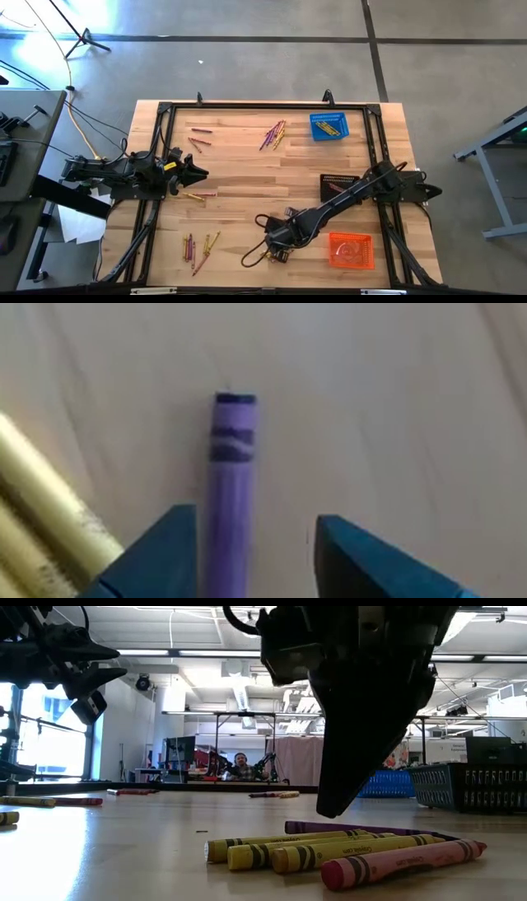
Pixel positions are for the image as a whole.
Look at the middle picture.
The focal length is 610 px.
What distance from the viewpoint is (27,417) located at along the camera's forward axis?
0.411ft

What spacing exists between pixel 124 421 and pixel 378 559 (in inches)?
2.45

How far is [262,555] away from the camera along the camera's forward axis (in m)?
0.125

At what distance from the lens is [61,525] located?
0.122 metres

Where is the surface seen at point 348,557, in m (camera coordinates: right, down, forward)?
(0.012, 0.015, 0.089)

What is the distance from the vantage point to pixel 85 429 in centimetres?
12.5

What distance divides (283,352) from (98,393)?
1.54 inches

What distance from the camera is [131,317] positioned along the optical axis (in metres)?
0.123

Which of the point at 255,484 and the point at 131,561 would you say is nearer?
the point at 131,561

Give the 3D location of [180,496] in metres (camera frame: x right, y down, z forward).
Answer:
(-0.017, 0.009, 0.125)

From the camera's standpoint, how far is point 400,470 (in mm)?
123

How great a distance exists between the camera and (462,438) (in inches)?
4.81

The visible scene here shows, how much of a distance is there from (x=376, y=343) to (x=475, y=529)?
4.2cm

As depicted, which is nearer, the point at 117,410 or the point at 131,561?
the point at 131,561

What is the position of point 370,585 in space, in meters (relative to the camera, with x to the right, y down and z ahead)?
(0.014, 0.018, 0.081)

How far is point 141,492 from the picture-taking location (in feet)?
0.412

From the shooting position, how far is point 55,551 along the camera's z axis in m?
0.124

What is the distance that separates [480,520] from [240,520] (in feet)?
0.155

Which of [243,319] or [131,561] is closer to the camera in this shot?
[131,561]

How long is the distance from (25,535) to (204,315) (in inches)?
2.32

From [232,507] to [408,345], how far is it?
1.85 inches
